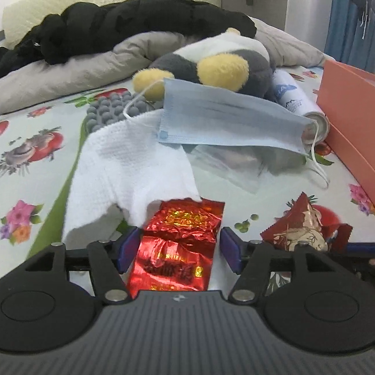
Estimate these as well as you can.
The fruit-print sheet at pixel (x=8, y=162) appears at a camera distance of 0.24 metres.
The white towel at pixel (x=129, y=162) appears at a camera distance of 0.20 metres.
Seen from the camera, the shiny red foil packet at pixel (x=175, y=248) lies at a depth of 0.15 metres.
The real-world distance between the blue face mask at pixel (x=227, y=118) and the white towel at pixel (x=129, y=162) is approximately 0.12 metres.
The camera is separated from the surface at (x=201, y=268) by 0.14 metres.
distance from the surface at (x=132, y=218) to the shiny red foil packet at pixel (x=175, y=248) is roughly 0.04 metres
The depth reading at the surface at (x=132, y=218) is 0.17 metres.
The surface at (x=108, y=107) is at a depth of 0.23 metres.
